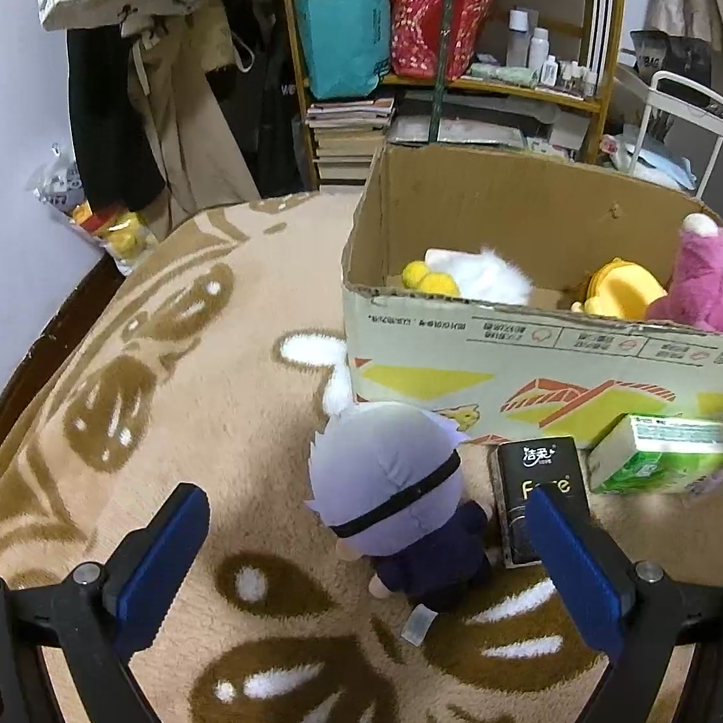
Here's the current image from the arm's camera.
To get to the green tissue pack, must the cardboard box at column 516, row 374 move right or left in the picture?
Right.
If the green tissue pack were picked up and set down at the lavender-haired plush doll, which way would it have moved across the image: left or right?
Left.
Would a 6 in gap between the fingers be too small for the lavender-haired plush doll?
No.
